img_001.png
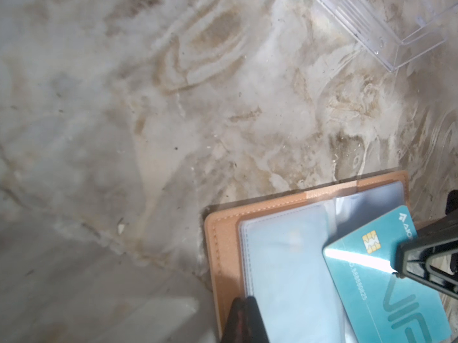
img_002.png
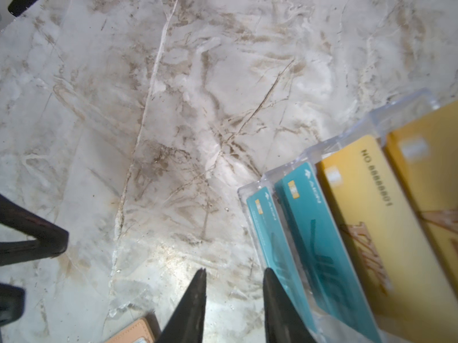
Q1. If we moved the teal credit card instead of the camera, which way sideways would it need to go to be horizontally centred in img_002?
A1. left

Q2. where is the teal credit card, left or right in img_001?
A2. right

